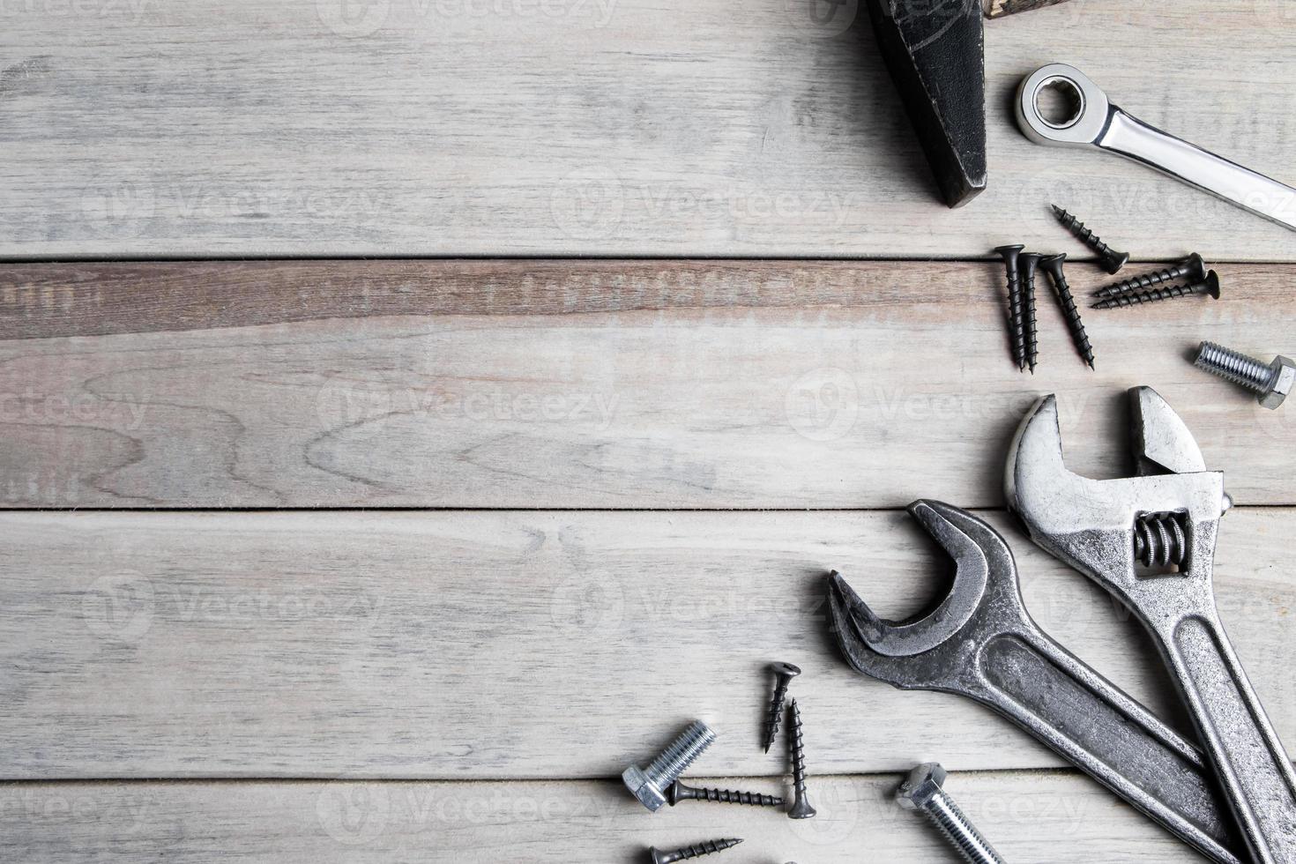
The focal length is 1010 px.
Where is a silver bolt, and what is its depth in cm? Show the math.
Pixel: (667, 766)
Edge pixels: (636, 797), (709, 726)
Size in the image = √((709 - 636)² + (797 - 726)²) = 102 px
Actual size ≈ 2.6 cm
Depth = focal length · actual size / size in the image = 1010 · 2.6 / 102 = 25.7 cm
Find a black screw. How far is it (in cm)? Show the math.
Pixel: (1163, 293)
Edge pixels: (1091, 307), (1218, 284)
Size in the image = √((1218 - 1091)² + (307 - 284)²) = 129 px
Actual size ≈ 3.5 cm
Depth = focal length · actual size / size in the image = 1010 · 3.5 / 129 = 27.4 cm
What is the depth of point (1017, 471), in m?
0.266
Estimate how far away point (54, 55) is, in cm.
27.3
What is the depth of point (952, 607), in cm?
26.4
